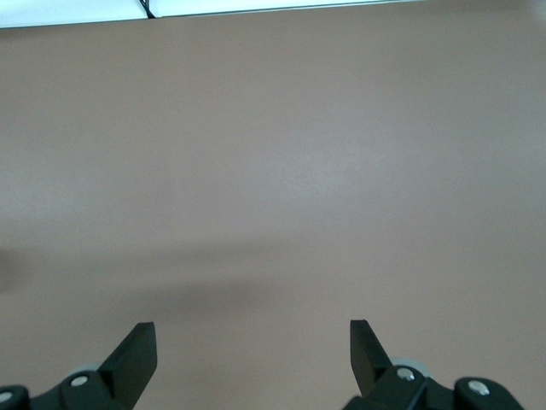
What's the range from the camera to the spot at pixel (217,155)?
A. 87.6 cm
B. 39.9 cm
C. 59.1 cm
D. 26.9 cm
C
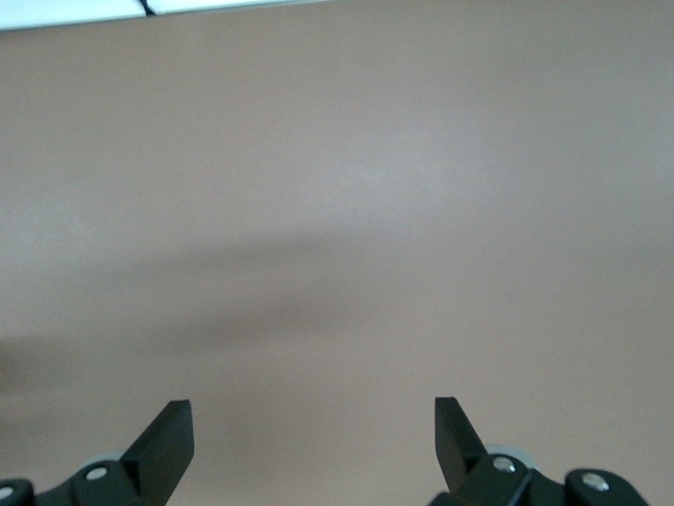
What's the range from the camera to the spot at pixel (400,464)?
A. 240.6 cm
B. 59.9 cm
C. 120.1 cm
B
